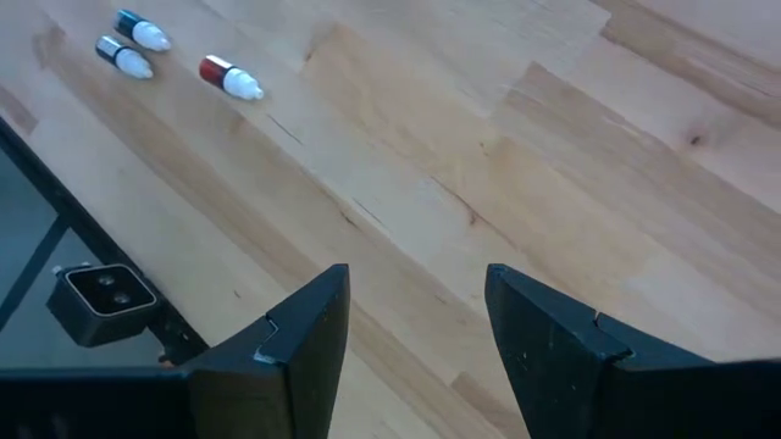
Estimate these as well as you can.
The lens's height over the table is 24 cm.
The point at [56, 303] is 5 cm above the table.
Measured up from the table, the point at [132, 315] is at 3 cm.
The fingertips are 13 cm off the table.
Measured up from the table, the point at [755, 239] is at 0 cm.
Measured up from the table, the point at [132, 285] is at 2 cm.
